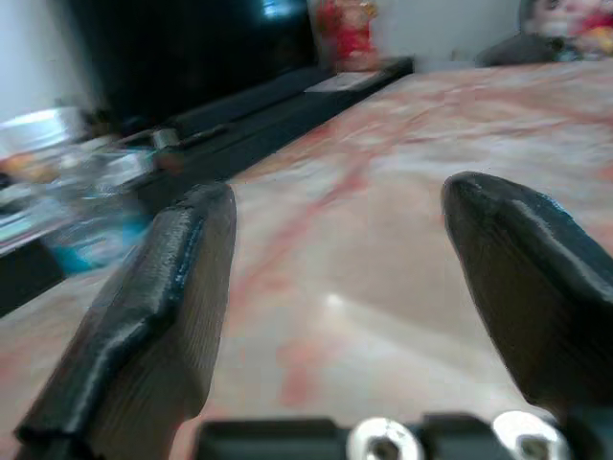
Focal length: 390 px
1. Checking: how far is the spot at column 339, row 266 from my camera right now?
27.2 cm
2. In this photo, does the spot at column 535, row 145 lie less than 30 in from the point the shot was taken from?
yes
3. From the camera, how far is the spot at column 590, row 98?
45.8 cm
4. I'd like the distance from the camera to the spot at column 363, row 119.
56.8 cm
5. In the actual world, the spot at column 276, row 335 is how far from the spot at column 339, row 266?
7.0 cm
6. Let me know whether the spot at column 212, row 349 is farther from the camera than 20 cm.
no
